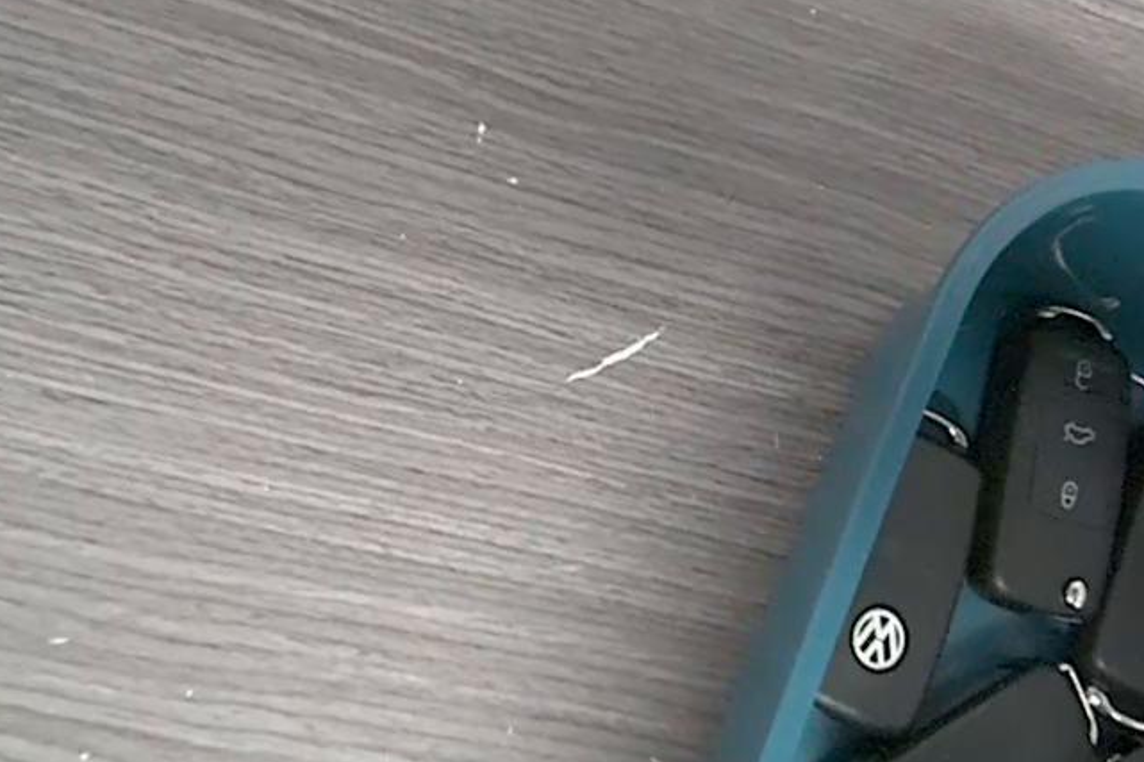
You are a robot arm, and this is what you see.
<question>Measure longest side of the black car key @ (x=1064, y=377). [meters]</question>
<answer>0.06</answer>
